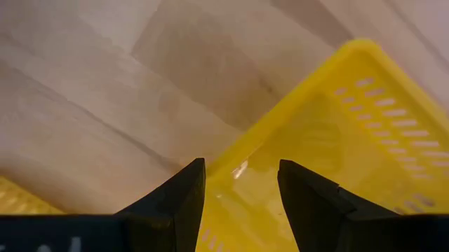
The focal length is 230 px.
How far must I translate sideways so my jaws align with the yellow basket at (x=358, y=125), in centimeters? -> right by 8.5 centimeters
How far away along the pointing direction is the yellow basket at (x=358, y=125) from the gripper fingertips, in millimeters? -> roughly 54 millimeters
